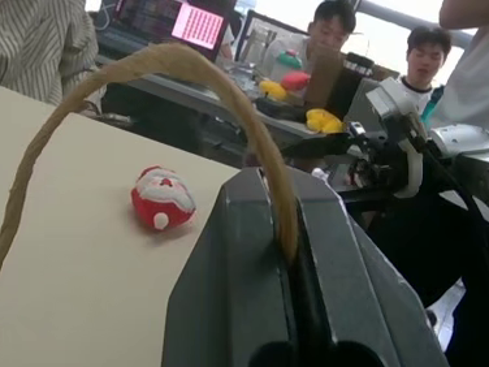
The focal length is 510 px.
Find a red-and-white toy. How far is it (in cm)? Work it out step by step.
Pixel: (163, 201)
Edges: (135, 210), (184, 186)
Apparent size = √((184 − 135)² + (210 − 186)²) = 55 px
Physical size ≈ 5.2 cm
Depth = focal length × physical size / apparent size = 510 × 5.2 / 55 = 48.2 cm
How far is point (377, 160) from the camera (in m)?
0.450
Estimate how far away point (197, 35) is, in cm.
127.3
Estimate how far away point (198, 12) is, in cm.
126.6
